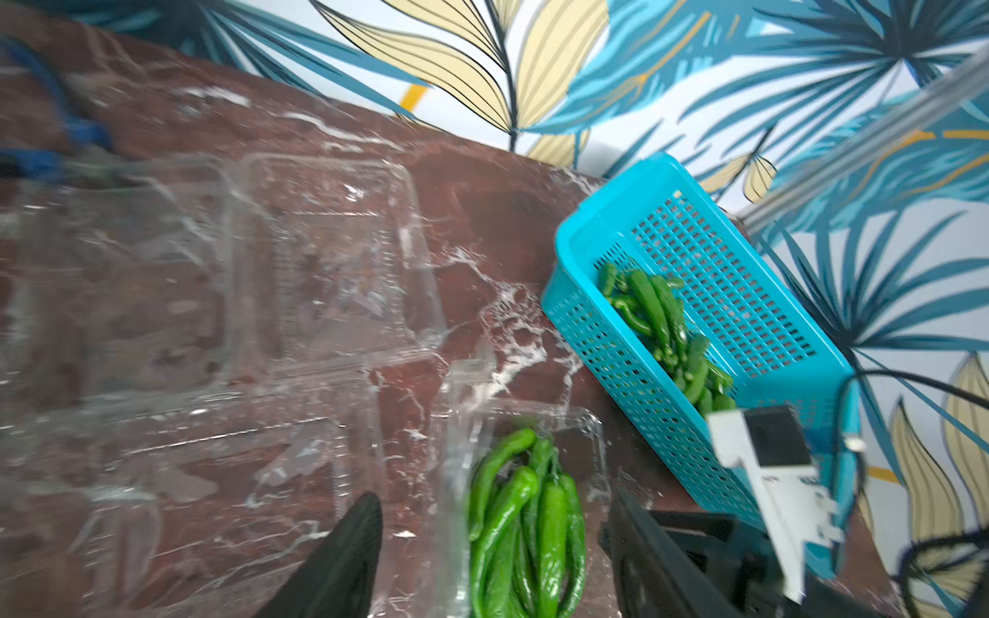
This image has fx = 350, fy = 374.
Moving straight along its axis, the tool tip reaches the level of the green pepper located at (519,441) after 0.159m.
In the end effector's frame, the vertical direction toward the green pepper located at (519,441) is down.
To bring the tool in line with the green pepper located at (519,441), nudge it right.
